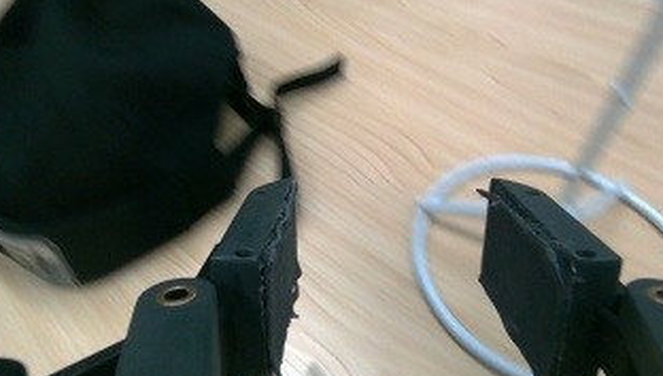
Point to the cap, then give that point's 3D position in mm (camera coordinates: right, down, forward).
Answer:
(83, 130), at (-104, -24, 198)

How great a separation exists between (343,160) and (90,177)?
0.426 ft

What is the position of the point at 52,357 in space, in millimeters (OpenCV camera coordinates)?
(-112, 68, 190)

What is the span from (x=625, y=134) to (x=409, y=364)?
0.21 metres

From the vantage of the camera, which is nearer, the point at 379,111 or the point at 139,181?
the point at 139,181

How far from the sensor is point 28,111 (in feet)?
0.64

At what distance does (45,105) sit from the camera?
0.20 metres

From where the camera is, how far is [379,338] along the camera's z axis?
0.632 feet

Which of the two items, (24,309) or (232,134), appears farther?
(232,134)

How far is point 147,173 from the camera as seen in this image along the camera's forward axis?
213mm

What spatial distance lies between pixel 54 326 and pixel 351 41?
277 mm

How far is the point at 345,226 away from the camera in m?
0.23

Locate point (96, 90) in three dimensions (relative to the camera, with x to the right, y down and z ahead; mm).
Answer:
(-100, -42, 201)

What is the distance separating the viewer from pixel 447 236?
0.23 m

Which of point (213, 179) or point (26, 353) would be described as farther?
point (213, 179)

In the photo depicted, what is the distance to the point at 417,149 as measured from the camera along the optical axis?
276mm

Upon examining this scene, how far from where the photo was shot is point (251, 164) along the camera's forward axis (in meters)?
0.27
